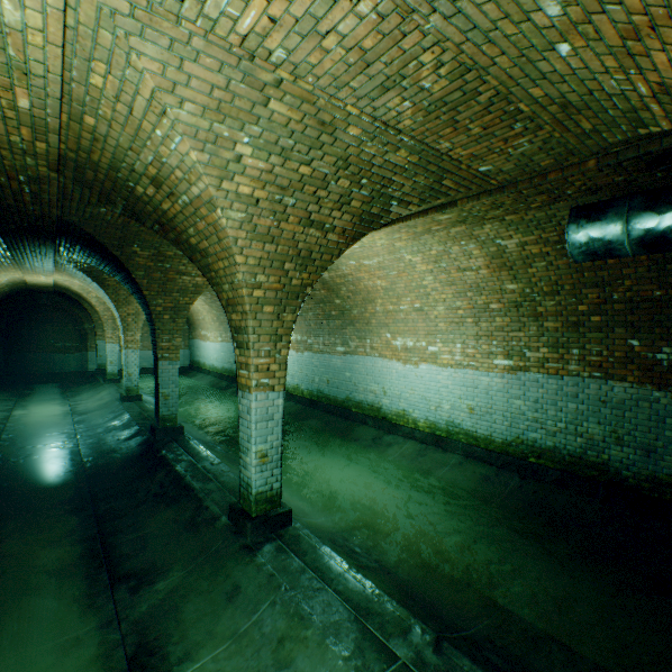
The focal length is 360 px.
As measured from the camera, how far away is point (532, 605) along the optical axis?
404cm

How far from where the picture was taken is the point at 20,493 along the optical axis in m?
6.45

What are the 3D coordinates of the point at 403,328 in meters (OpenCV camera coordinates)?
(1.67, -0.17, 8.91)

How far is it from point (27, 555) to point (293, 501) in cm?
366

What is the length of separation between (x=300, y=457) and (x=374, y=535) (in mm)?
3725

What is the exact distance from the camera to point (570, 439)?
6.16 m

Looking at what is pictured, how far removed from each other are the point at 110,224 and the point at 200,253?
9.59ft

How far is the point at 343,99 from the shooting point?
2.80 m

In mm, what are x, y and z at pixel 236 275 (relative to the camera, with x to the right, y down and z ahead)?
(-1133, -680, 4094)

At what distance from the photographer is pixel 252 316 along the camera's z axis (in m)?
4.28

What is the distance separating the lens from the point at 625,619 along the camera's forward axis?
152 inches

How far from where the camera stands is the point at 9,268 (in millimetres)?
10687

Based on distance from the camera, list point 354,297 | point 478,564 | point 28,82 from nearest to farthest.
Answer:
point 28,82 → point 478,564 → point 354,297

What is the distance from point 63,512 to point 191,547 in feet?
9.70

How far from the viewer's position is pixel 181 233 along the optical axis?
439 cm

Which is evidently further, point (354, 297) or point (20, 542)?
point (354, 297)

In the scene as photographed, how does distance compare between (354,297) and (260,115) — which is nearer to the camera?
(260,115)

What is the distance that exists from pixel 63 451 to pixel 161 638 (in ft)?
24.3

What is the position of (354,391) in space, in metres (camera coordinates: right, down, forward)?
(0.54, 1.64, 10.50)

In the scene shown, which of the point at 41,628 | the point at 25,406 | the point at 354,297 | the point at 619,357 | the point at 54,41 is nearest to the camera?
the point at 54,41

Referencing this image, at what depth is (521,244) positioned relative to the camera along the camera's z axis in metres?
5.83

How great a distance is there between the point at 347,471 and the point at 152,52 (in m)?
7.42
